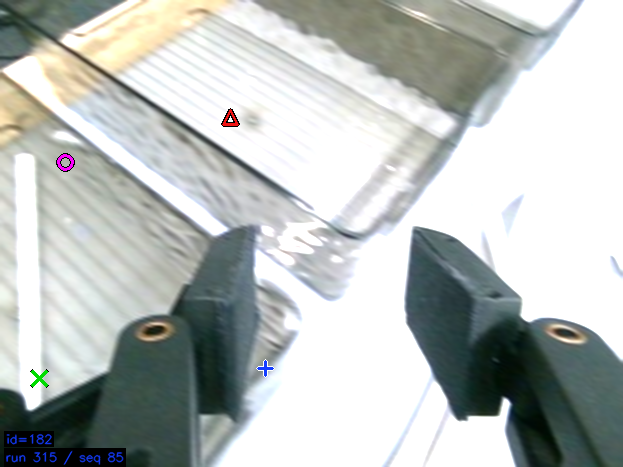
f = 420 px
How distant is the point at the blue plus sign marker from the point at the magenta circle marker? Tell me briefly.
Best guess: 18.9 centimeters.
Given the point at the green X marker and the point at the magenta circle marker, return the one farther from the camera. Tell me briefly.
The more distant is the point at the magenta circle marker.
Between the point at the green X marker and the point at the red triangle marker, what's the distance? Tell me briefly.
Close to 19.9 centimeters.
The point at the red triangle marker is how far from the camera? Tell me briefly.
The depth is 30.2 centimeters.
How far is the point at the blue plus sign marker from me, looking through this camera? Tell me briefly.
21.9 centimeters from the camera.
